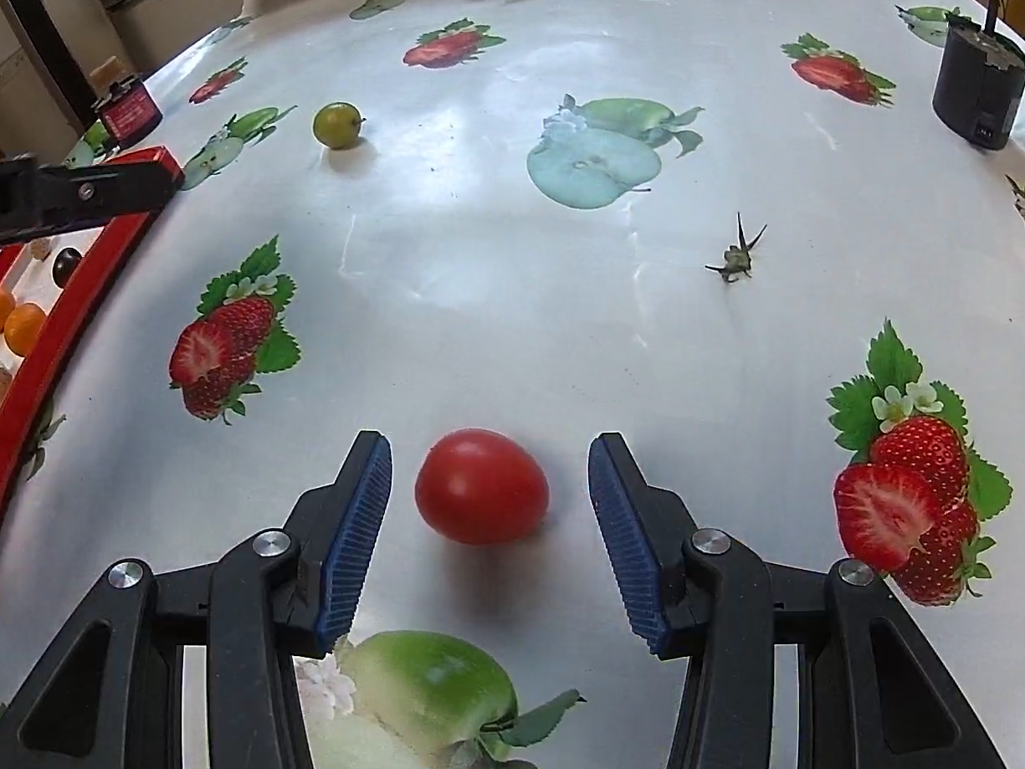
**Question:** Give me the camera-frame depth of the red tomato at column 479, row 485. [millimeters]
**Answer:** I'd estimate 120 mm.

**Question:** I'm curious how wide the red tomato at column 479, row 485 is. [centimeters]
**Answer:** 3.3 cm, roughly.

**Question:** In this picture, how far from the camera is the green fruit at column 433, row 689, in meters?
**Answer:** It's about 0.110 m away.

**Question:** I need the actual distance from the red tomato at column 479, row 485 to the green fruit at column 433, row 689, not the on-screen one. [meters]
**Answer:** About 0.061 m, straight-line.

